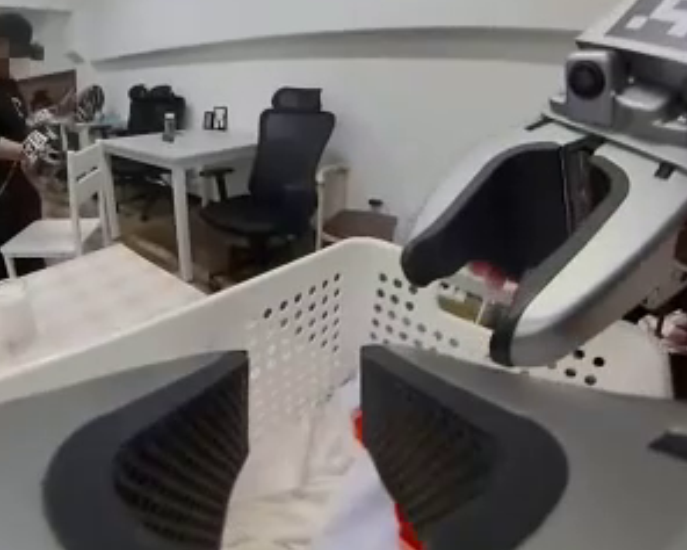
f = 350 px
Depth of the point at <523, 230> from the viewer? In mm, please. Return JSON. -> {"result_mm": 172}
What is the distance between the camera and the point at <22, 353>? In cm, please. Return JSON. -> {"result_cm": 37.8}
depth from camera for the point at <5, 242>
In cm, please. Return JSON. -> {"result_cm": 117.7}
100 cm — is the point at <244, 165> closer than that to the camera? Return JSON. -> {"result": false}
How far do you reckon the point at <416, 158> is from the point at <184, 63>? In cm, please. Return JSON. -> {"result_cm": 216.1}
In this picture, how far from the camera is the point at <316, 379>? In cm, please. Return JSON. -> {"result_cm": 34.3}
